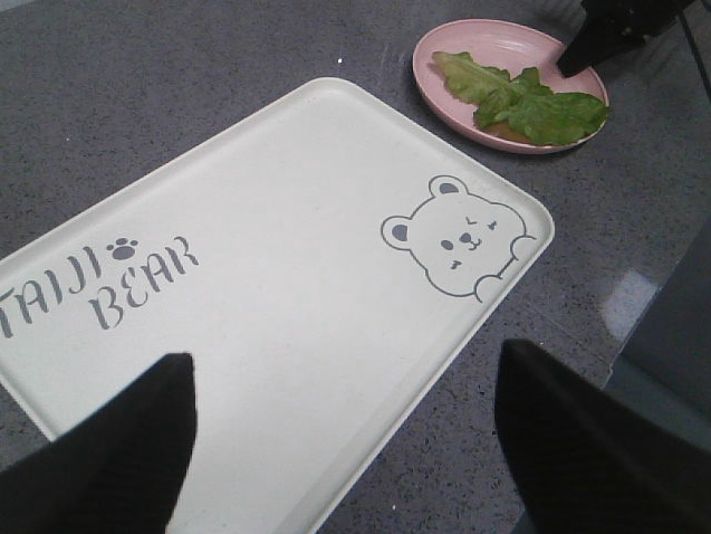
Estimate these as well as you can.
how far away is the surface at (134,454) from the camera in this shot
8.8 cm
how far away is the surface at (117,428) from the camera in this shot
8.6 cm
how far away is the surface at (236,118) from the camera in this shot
50.2 cm
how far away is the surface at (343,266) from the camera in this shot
41.7 cm
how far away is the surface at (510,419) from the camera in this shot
11.5 cm
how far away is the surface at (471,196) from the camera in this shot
48.1 cm
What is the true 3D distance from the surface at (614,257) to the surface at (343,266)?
23.0 cm
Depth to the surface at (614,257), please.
46.8 cm
